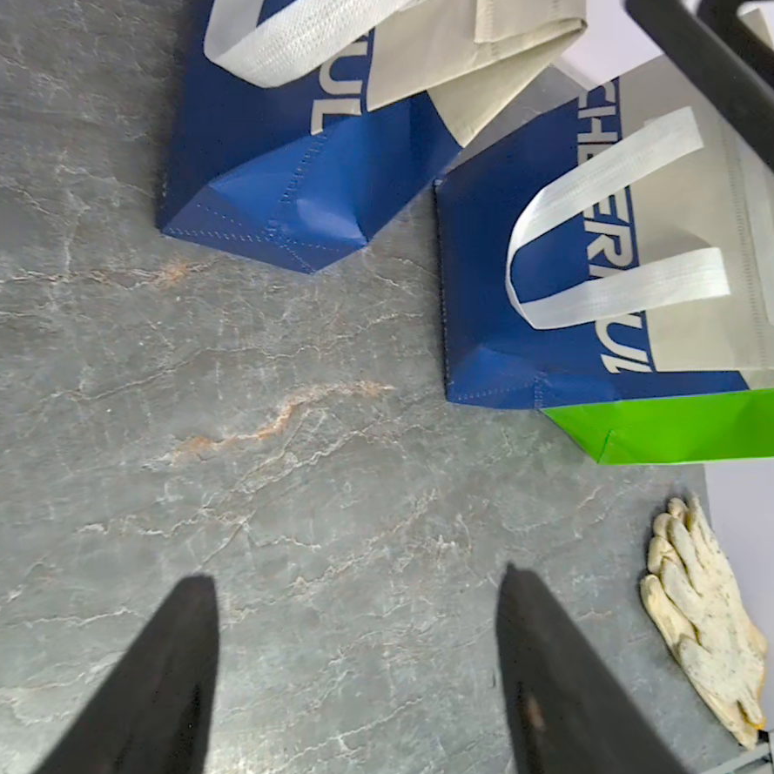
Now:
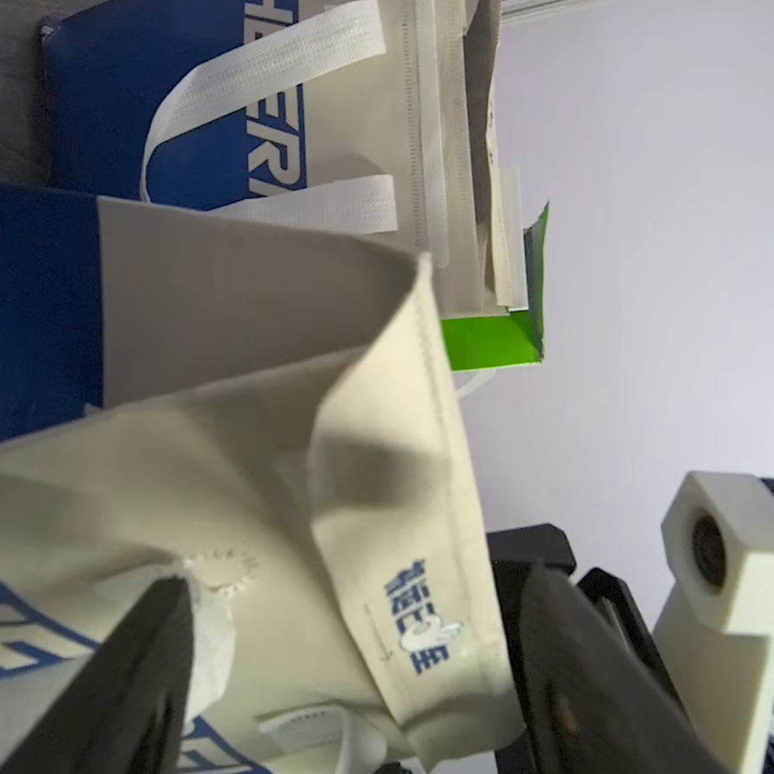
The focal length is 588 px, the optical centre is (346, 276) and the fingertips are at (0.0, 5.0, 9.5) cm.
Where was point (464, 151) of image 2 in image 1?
out of view
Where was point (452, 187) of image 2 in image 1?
out of view
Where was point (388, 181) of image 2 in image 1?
[715, 252]
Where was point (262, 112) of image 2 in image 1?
[597, 213]
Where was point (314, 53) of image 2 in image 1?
[638, 160]
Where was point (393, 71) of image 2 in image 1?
[713, 160]
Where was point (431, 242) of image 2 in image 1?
[768, 306]
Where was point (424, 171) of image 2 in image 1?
[754, 240]
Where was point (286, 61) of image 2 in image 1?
[614, 170]
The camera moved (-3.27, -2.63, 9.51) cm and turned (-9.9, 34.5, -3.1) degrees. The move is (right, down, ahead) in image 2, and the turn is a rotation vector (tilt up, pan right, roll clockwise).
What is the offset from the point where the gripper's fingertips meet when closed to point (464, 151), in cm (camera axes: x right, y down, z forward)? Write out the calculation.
Match in image 1: out of view, so can't triangulate
Estimated depth ≈ 28.8 cm
Right of the camera ≈ 5.8 cm
Down from the camera ≈ -5.8 cm
Offset = (right, down, depth) - fingertips = (5.8, -5.8, 28.8) - (0.0, 5.0, 9.5) = (5.8, -10.8, 19.3) cm
Between the fingers? no
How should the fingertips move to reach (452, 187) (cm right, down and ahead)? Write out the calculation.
Match in image 1: out of view, so can't triangulate
Estimated depth ≈ 28.7 cm
Right of the camera ≈ 5.2 cm
Down from the camera ≈ -4.1 cm
Offset = (right, down, depth) - fingertips = (5.2, -4.1, 28.7) - (0.0, 5.0, 9.5) = (5.2, -9.1, 19.2) cm
Between the fingers? no
